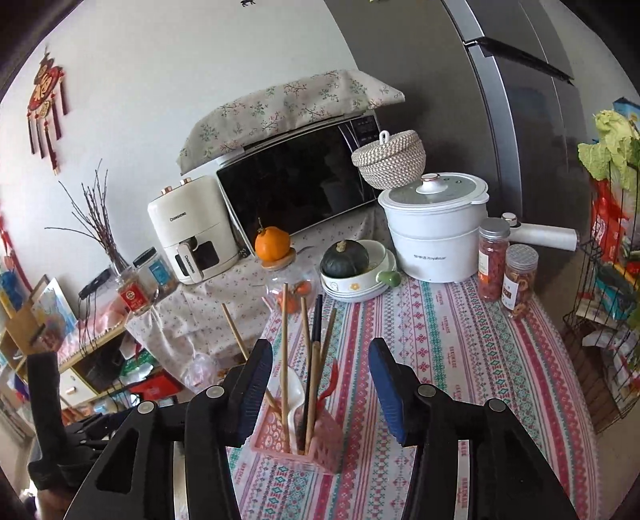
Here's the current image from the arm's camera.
Of the spot at pixel (178, 341) and the spot at pixel (252, 149), which has the smaller depth?
the spot at pixel (252, 149)

Between the spot at pixel (384, 282) and the spot at pixel (210, 372), how much farther out is the latter? (Unit: centimetres)
approximately 19.4cm

Does the gap between the lens and the spot at pixel (249, 334) exceed 200cm?
no

Quick one: depth of the spot at pixel (419, 394)? (Unit: centimetres)
approximately 7.5cm

What's the depth to the spot at pixel (230, 205)? (Unit: centimetres)
approximately 57.1cm

Please compute the straight-line distance between the spot at pixel (252, 149) and the spot at pixel (178, 341). (Unit: centimetres)
approximately 63.6cm

